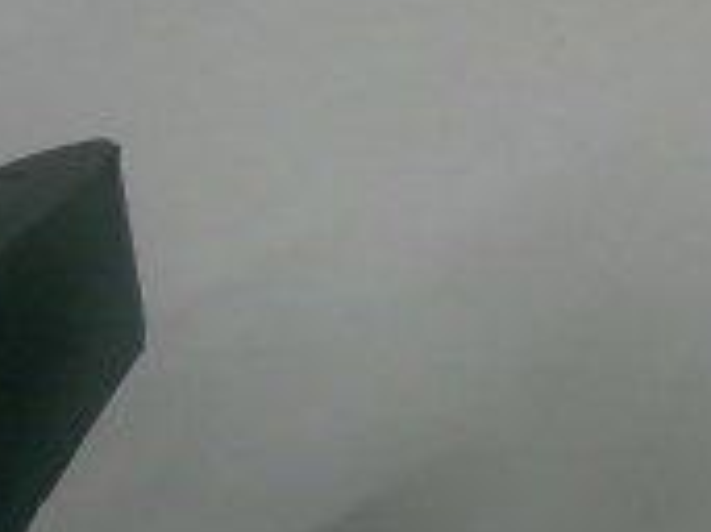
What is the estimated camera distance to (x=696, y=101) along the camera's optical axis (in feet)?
0.512

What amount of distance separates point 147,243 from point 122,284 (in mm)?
60

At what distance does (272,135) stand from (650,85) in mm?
70

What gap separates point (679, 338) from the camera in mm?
130

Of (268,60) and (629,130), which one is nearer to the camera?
(629,130)

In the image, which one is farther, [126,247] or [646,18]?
[646,18]

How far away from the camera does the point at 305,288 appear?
14.5 centimetres

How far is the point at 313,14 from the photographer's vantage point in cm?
18.3

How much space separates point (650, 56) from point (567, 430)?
3.12 inches

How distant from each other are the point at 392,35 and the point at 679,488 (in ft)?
0.335

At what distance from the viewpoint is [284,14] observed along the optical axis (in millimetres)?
184

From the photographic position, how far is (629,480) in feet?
0.392

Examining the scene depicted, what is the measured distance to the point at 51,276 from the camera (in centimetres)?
8.5

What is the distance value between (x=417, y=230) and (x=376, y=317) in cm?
1.8

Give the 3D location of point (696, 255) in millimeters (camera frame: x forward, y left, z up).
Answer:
(138, -54, 2)

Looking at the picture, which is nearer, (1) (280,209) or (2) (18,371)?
(2) (18,371)

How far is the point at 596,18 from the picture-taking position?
0.173 m

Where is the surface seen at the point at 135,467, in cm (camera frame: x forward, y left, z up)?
(13.2, 3.0, -2.7)

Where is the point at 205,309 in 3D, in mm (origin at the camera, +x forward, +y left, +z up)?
(145, 22, -7)

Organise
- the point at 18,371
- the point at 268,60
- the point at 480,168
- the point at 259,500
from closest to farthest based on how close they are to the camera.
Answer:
the point at 18,371, the point at 259,500, the point at 480,168, the point at 268,60

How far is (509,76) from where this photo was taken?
0.544 feet

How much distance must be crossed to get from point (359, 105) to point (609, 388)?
0.232ft

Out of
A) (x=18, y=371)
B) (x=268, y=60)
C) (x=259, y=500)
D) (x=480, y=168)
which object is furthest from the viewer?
(x=268, y=60)
